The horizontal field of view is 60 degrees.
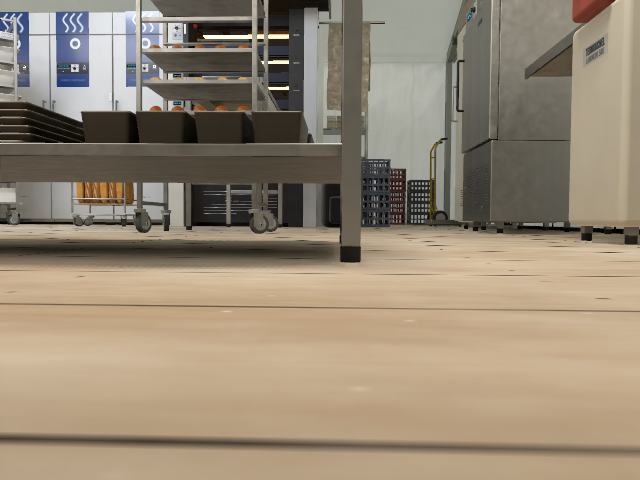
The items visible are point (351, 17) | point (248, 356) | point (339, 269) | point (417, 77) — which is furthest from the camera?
point (417, 77)

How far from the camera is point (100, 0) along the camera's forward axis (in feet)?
25.533

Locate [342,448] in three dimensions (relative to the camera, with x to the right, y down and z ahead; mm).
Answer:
(8, 73, 195)

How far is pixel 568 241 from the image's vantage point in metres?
2.134

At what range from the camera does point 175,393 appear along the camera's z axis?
0.255m

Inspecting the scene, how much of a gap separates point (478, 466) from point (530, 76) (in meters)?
3.104

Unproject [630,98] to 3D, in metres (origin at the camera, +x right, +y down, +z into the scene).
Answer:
(1.018, -0.464, 1.825)

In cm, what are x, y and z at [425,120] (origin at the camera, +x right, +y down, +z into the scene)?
(170.6, -193.3, 900.3)

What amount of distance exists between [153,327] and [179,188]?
489.3cm

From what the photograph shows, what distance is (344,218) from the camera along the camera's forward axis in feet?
3.359

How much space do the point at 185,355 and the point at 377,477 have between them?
18.0 cm

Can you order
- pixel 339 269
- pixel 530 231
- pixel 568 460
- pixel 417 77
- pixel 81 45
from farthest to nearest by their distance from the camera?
pixel 417 77 → pixel 81 45 → pixel 530 231 → pixel 339 269 → pixel 568 460

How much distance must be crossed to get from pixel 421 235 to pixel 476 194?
99.3cm

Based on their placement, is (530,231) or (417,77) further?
(417,77)

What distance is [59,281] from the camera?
0.696 m

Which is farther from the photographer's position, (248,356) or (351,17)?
(351,17)

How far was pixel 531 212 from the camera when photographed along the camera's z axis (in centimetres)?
327.9

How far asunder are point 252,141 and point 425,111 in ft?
26.674

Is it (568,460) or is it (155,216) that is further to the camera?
(155,216)

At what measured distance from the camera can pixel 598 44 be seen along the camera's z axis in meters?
2.009

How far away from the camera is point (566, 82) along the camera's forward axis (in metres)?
3.244

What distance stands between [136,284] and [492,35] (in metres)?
3.116

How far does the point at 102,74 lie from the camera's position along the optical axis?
586.3 cm
